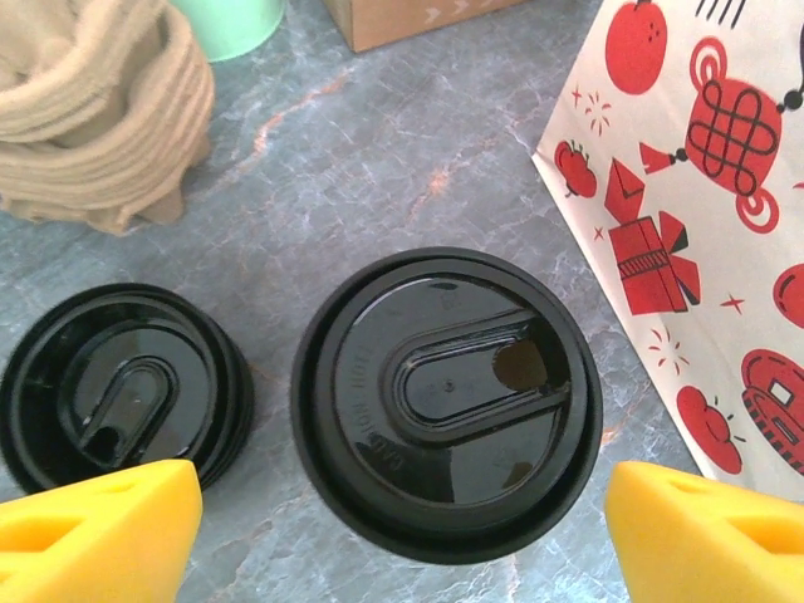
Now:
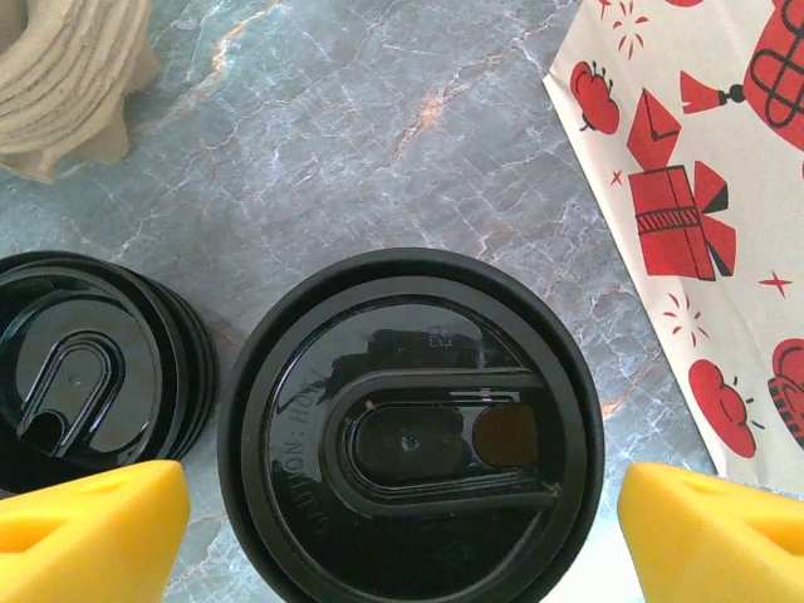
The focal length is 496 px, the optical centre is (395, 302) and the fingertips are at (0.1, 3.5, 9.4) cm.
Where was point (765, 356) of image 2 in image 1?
[736, 371]
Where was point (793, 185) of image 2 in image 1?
[732, 221]
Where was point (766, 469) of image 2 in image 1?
[753, 480]
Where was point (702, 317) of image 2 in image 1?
[681, 346]
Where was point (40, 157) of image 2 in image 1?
[118, 213]
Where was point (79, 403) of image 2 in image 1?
[137, 418]
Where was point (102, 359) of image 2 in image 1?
[160, 379]
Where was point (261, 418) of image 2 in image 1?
[330, 379]
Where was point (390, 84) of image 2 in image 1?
[403, 162]
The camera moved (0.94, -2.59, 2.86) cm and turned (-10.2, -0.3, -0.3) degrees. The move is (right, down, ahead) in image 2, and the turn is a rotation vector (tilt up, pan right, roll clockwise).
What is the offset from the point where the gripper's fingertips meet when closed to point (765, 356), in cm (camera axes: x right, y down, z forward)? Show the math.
Match in image 1: (736, 371)
Lens distortion: small
Corrected for the turn = (736, 371) rotated by (10.2, 0.3, 0.3) degrees = (737, 284)
Parallax in y = 284 − 356 = -72 px
Pixels from centre = 284 − 302 = -18 px
Depth = (focal length × move down − pixels from centre × move ahead) / parallax = (496 × (-2.59) − (-18) × 2.86) / (-72) = (-1284.64 − (-51.48)) / (-72) = -1233.16 / (-72) = 17.1 cm
Right of the camera = (x − centre x) × depth / focal length = (765 − 395) × 17.1 / 496 = 12.8 cm
Down from the camera = (y − centre y) × depth / focal length = (356 − 302) × 17.1 / 496 = 1.9 cm
From the fingertips = (right, down, depth) − fingertips = (12.8, 1.9, 17.1) − (0.1, 3.5, 9.4) = (12.7, -1.6, 7.7) cm
Between the fingers? no
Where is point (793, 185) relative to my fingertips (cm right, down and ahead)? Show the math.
Match in image 1: (732, 221)
Lens distortion: small
Corrected for the turn = (732, 221) rotated by (10.2, 0.3, 0.3) degrees = (752, 128)
Parallax in y = 128 − 185 = -57 px
Pixels from centre = 128 − 302 = -174 px
Depth = (focal length × move down − pixels from centre × move ahead) / parallax = (496 × (-2.59) − (-174) × 2.86) / (-57) = (-1284.64 − (-497.64)) / (-57) = -787 / (-57) = 13.8 cm
Right of the camera = (x − centre x) × depth / focal length = (793 − 395) × 13.8 / 496 = 11.1 cm
Down from the camera = (y − centre y) × depth / focal length = (185 − 302) × 13.8 / 496 = -3.3 cm
From the fingertips = (right, down, depth) − fingertips = (11.1, -3.3, 13.8) − (0.1, 3.5, 9.4) = (11.0, -6.8, 4.4) cm
Between the fingers? no
